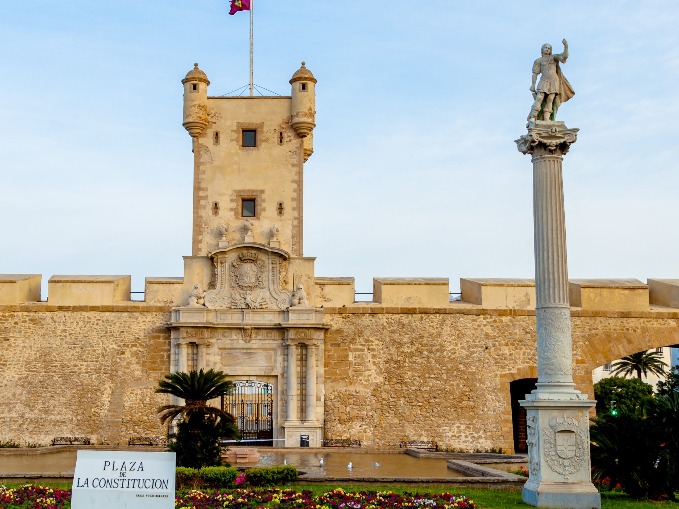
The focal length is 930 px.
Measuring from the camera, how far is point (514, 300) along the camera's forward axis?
27.6 meters

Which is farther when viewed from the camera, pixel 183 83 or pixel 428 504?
pixel 183 83

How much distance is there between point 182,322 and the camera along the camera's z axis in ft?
84.5

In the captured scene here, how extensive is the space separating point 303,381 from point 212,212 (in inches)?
234

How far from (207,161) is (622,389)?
29940mm

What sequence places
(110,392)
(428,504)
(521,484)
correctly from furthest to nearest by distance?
1. (110,392)
2. (521,484)
3. (428,504)

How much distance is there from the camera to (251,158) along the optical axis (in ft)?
93.4

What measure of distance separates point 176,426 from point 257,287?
11068mm

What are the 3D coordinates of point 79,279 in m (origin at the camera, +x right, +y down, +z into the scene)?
(-7.60, 0.74, 26.54)

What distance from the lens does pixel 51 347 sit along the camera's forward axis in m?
25.9

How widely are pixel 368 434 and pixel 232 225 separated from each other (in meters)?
7.43

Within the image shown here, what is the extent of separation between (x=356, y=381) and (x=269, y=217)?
570cm

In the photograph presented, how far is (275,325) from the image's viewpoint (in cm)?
2605

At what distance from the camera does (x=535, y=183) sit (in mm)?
13749

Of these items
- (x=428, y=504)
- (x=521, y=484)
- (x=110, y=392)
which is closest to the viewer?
(x=428, y=504)

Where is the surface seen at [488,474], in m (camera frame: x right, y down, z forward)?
(2.49, 3.73, 15.94)

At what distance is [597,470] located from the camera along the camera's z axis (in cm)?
1357

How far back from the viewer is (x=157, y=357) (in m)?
26.1

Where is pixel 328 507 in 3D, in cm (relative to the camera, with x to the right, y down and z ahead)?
(-14, 310, 1140)

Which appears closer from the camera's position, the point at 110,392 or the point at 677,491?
the point at 677,491

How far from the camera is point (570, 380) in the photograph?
42.4 ft

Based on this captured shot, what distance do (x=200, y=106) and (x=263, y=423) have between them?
10.1 m

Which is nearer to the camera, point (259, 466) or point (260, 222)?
point (259, 466)
